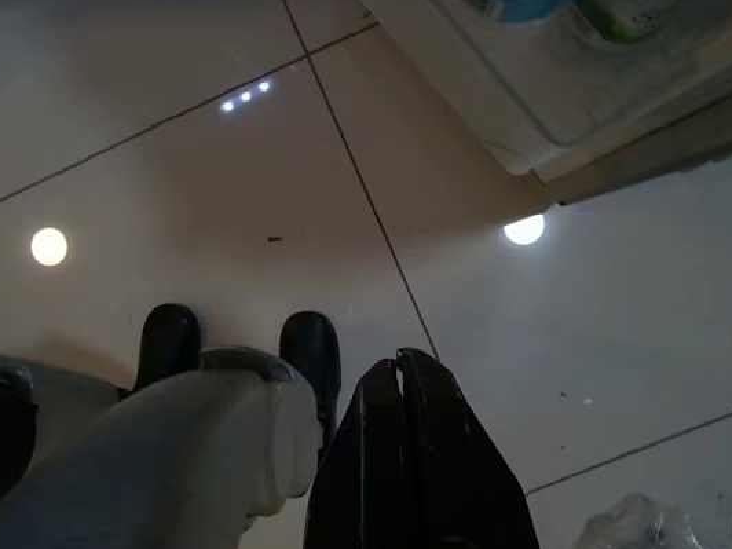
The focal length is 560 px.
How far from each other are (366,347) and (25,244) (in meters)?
0.44

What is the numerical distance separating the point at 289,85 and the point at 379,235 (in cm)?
20.4

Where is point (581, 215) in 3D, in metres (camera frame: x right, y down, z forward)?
(0.246, -0.068, 0.640)

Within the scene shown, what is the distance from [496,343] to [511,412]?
8.3 cm

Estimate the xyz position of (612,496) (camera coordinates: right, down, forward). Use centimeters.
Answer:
(28.6, 25.7, 64.7)

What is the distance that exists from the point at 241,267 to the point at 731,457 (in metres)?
0.61

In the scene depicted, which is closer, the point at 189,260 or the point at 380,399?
the point at 380,399

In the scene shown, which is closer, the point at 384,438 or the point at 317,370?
the point at 384,438

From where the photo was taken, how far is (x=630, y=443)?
646 mm

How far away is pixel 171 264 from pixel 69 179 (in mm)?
164

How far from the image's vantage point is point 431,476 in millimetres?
72

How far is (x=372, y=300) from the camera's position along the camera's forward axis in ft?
2.15

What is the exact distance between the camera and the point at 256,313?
66.1cm

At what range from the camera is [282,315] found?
660 mm

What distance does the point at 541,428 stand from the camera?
2.138ft

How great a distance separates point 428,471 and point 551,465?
2.119ft

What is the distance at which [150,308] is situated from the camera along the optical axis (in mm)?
665

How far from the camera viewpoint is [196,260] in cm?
66.0

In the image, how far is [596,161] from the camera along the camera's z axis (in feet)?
1.46

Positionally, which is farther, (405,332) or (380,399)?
(405,332)

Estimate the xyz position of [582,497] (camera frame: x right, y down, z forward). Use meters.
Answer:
(0.252, 0.260, 0.649)
